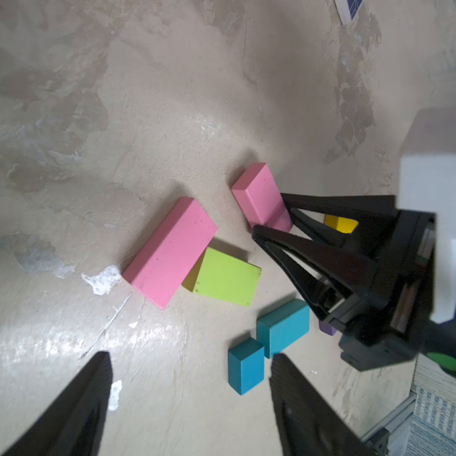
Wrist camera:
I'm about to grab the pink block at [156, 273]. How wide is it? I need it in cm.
About 3.0 centimeters.
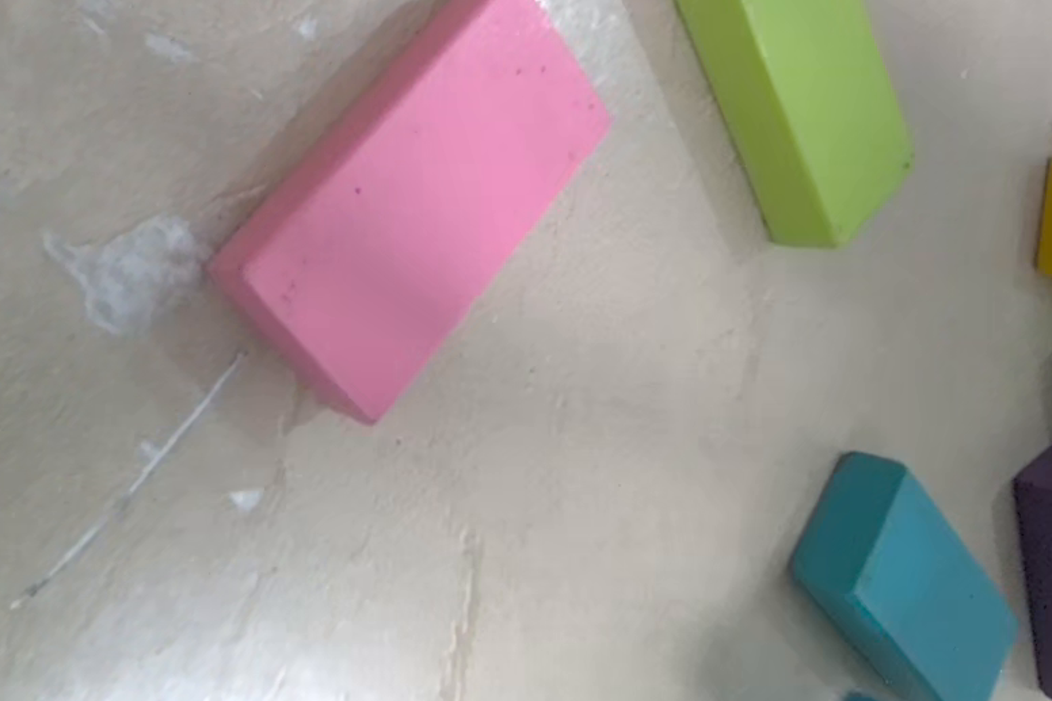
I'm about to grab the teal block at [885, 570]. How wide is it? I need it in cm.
About 3.2 centimeters.
